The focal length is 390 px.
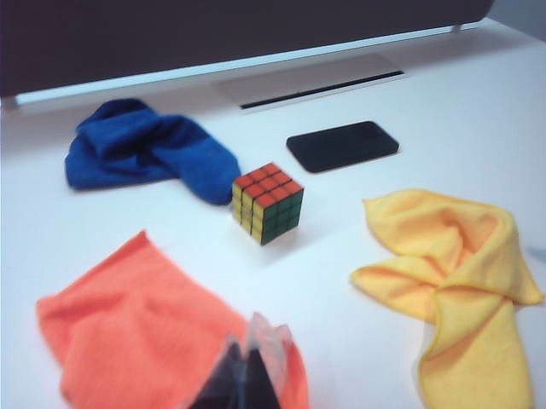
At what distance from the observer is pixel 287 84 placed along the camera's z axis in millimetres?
718

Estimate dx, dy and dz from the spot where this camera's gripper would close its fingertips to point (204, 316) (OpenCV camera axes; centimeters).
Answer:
(-6.0, 6.3, 25.7)

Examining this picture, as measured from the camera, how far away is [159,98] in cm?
64.2

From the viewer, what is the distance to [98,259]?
400 mm

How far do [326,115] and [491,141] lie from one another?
0.272 m

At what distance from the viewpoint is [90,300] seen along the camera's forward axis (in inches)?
13.59

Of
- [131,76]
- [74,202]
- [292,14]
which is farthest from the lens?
[292,14]

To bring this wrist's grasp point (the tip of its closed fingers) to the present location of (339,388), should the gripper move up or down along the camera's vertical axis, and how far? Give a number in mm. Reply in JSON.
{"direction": "down", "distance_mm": 116}

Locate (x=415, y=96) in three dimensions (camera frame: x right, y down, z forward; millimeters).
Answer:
(254, -204, 728)

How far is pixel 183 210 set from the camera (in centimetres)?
46.0

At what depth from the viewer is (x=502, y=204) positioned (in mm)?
522

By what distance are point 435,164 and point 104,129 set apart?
460 mm

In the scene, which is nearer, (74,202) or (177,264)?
(177,264)

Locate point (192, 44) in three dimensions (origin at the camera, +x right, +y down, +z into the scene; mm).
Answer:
(-149, -273, 659)

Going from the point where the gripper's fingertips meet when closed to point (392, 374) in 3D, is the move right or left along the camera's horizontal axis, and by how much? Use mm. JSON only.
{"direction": "right", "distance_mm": 106}

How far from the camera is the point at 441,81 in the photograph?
78.9 centimetres

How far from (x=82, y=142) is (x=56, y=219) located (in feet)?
0.380

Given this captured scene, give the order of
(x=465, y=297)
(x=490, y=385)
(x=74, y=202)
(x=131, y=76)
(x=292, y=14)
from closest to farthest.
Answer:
(x=490, y=385) < (x=465, y=297) < (x=74, y=202) < (x=131, y=76) < (x=292, y=14)

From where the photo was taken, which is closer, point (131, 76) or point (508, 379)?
point (508, 379)

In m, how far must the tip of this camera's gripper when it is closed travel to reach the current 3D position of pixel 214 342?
0.221

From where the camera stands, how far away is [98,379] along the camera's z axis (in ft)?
0.943

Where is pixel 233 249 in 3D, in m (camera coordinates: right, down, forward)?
(-0.052, 0.048, 0.424)

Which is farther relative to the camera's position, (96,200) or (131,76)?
(131,76)

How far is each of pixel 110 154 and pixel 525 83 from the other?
2.693 feet

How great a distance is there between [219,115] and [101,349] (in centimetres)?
40.7

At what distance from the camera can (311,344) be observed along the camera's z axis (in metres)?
0.352

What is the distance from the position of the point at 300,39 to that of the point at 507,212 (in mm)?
517
